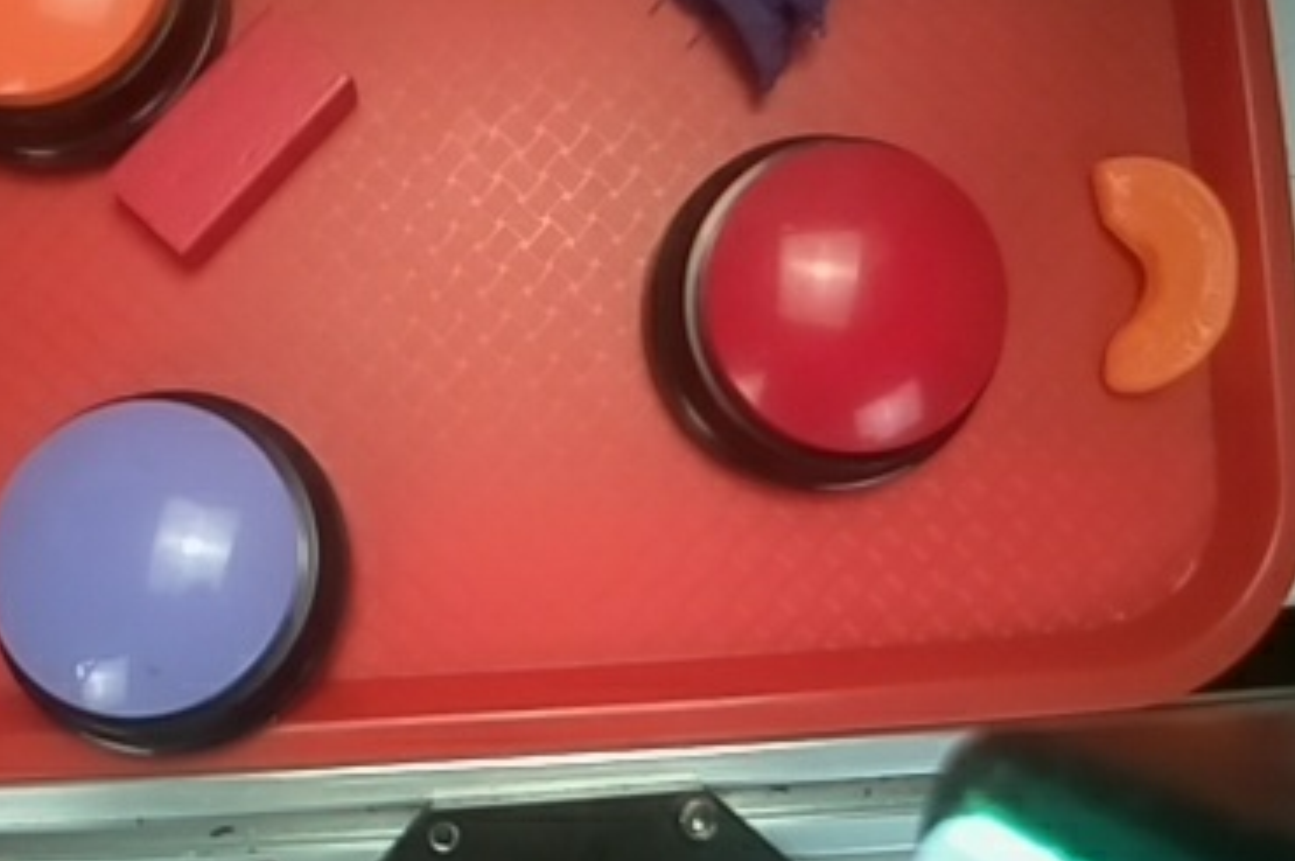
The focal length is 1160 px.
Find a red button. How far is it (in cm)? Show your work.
Pixel: (841, 302)
Edge pixels: (719, 204), (977, 397)
Apparent size = √((977 − 719)² + (397 − 204)²) = 322 px
Real size ≈ 7.6 cm
Distance from the camera = focal length × real size / apparent size = 1160 × 7.6 / 322 = 27.4 cm
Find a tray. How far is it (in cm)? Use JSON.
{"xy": [477, 631], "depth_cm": 29.3}
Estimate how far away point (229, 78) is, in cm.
28.5
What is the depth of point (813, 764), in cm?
29.1
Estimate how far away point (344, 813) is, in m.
0.287
